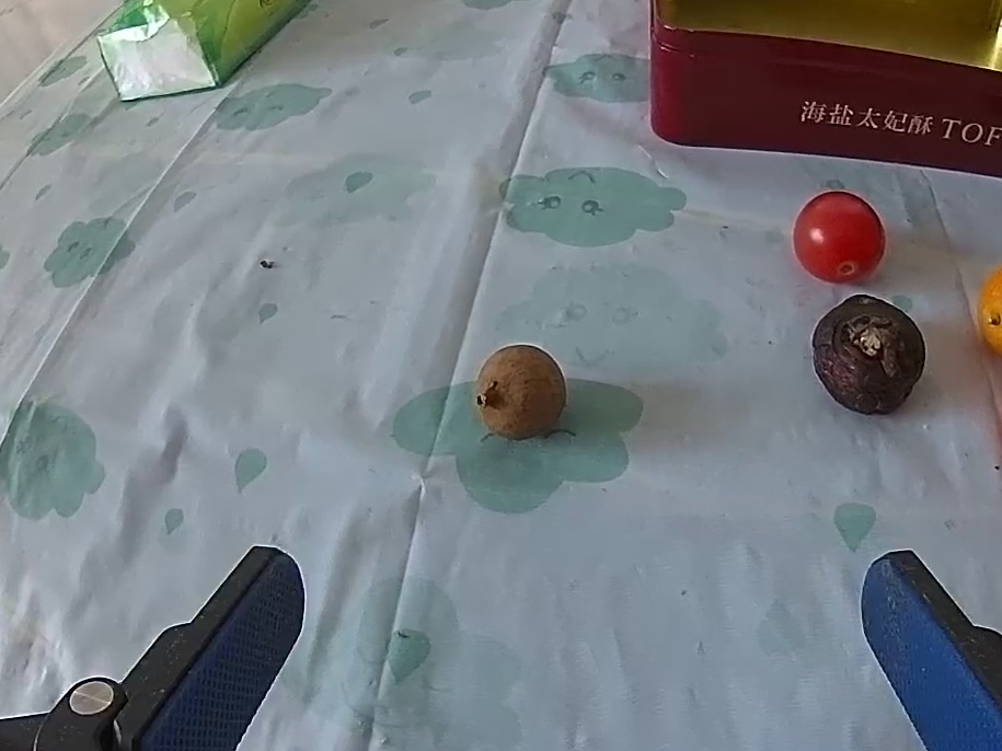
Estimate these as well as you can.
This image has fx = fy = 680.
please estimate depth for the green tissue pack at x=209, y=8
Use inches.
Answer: 12.0
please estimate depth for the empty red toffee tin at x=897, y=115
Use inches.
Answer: 9.2
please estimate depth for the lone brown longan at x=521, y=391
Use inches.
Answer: 6.8
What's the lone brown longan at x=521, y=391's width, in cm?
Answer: 2.4
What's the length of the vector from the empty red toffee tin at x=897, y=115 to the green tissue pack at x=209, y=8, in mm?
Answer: 360
